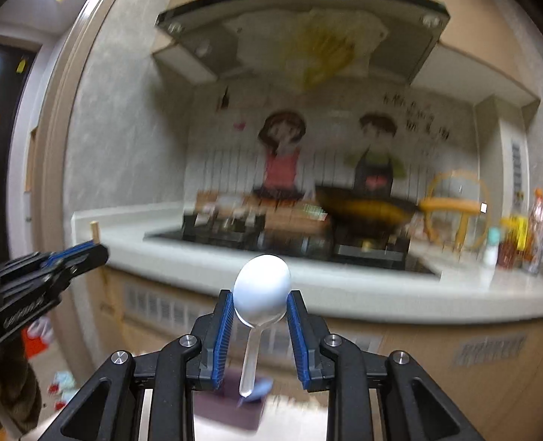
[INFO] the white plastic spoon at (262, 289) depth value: 106 mm.
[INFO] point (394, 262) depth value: 475 mm.
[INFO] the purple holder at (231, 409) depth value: 308 mm.
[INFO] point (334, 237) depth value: 583 mm.
